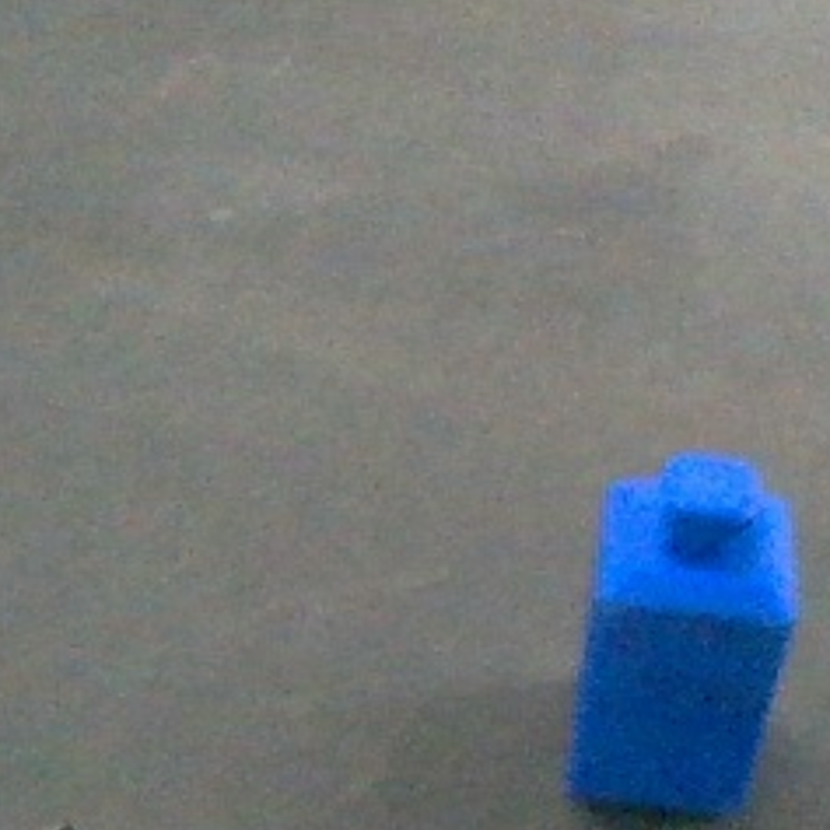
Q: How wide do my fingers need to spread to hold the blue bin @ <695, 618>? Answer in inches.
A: 1.8 inches
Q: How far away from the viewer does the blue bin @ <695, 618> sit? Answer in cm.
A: 32.3 centimeters
